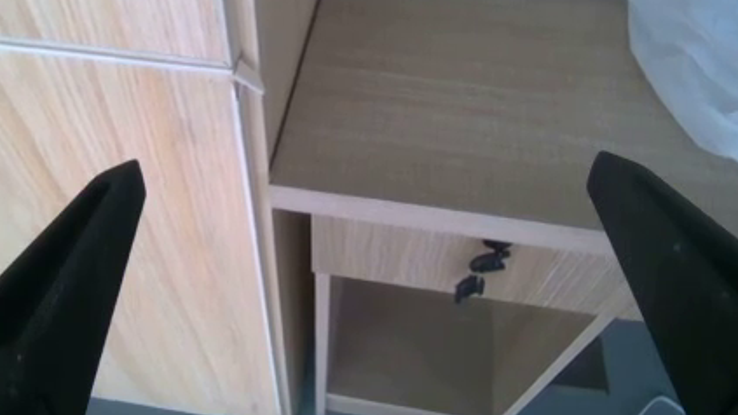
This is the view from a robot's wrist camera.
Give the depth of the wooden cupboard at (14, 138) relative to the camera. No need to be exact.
0.36 m
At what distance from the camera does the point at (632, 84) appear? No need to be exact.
0.47 m
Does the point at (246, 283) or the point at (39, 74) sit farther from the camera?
the point at (246, 283)
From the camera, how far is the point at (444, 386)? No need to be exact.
0.89 m
